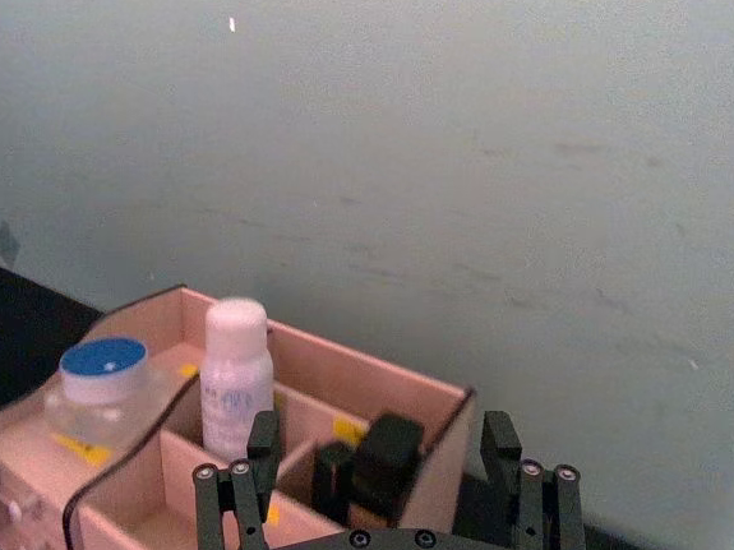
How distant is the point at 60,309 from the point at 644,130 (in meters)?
0.72

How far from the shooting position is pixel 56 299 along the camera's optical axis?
2.320ft

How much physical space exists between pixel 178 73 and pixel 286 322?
274 mm

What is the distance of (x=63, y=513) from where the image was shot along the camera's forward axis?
0.28 metres

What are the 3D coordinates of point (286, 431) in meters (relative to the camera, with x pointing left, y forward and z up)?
(0.055, 0.342, -0.107)

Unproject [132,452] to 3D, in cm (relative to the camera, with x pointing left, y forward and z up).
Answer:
(14.4, 30.5, -10.9)

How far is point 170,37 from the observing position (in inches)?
19.05

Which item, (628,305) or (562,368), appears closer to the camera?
(628,305)

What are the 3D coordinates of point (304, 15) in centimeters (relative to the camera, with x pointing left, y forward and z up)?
(5.2, 40.8, 21.4)

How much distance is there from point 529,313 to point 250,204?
0.28 meters

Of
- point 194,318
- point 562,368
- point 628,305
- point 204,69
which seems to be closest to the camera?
point 628,305

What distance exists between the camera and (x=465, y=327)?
0.42m

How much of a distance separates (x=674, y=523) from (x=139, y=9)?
2.158ft

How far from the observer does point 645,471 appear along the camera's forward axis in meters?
0.39

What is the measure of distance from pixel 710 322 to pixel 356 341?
28.3 centimetres

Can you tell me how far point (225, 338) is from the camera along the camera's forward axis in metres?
0.28

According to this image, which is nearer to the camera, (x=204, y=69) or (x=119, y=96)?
(x=204, y=69)

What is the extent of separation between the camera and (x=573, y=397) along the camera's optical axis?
15.56 inches

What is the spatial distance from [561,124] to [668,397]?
0.684ft

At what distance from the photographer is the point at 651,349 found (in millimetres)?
357

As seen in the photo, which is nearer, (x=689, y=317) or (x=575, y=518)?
(x=575, y=518)

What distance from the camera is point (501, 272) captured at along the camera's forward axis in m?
0.39

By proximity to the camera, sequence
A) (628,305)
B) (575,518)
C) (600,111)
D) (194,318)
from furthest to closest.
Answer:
(194,318) → (628,305) → (600,111) → (575,518)
